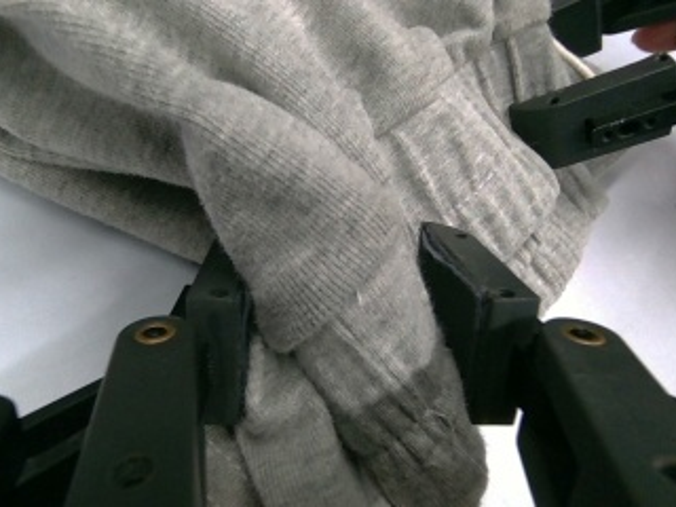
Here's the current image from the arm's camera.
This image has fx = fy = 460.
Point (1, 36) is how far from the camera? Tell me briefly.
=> Depth: 0.078 m.
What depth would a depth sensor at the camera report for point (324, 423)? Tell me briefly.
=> Approximately 0.077 m.
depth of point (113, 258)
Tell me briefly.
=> Roughly 0.100 m from the viewpoint.
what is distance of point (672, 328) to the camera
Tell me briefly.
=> Somewhere near 0.169 m.
